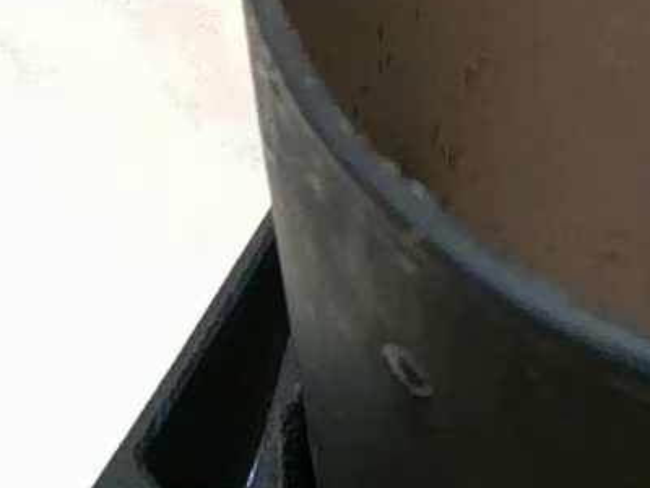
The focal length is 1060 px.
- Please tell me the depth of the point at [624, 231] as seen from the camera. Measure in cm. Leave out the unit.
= 12.7
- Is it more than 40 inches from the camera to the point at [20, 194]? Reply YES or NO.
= NO.
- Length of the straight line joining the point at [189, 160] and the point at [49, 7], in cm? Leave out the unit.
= 12.7
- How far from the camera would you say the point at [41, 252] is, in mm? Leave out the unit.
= 371
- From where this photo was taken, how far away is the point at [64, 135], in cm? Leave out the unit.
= 41.9
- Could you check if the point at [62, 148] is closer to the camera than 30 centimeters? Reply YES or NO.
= NO.
